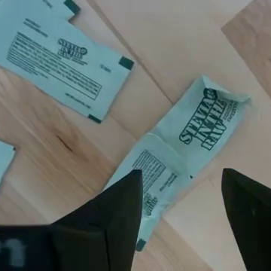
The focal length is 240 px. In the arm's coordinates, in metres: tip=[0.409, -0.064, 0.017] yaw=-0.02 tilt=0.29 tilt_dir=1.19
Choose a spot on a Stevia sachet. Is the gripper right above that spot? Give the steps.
Stevia sachet: at (172, 161)
Going straight down, the gripper lands at: (178, 172)
Offset right in the picture ≈ -0.003 m
Offset up in the picture ≈ 0.006 m
Picture right, in the arm's axes = (cos(yaw), sin(yaw)) = (cos(-0.02), sin(-0.02)) = (1.000, -0.020)
Picture up, in the arm's axes = (-sin(yaw), cos(yaw)) = (0.020, 1.000)
Move = offset right · picture right + offset up · picture up = -0.003 · (1.000, -0.020) + 0.006 · (0.020, 1.000) = (-0.003, 0.006) m
Goal = tip + move = (0.409, -0.064) + (-0.003, 0.006) = (0.406, -0.058) m
Distance to move = √((-0.003)² + 0.006²) = 0.007 m
Lined up (within 0.02 m)? 0.007 < 0.02, so yes
